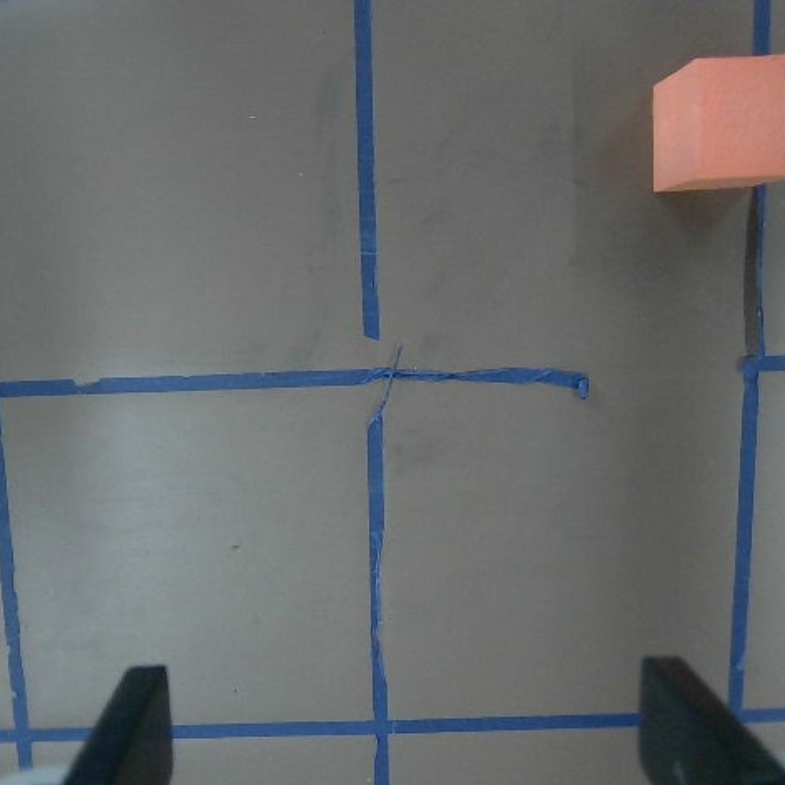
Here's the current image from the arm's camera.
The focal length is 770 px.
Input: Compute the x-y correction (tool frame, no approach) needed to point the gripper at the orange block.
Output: Right 18.8 centimeters and up 18.1 centimeters
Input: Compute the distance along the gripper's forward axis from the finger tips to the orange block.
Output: 26.4 centimeters
